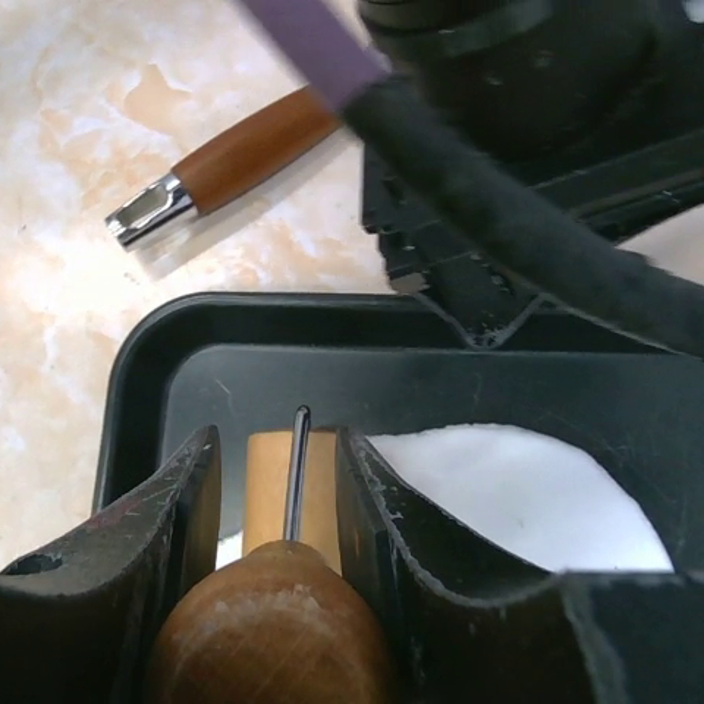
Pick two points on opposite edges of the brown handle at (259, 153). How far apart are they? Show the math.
Real span ≈ 2.5 cm
Endpoints: (240, 122), (272, 173)
Apparent span = √((272 − 240)² + (173 − 122)²) = 60 px
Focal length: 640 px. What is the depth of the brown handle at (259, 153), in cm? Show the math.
Depth = focal length × real span / apparent span = 640 × 2.5 / 60 = 26.7 cm
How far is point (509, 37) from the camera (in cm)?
12.3
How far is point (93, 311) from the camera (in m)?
0.282
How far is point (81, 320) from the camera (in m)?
0.282
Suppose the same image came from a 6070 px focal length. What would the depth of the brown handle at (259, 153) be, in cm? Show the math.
Depth = focal length × real span / apparent span = 6070 × 2.5 / 60 = 252.9 cm
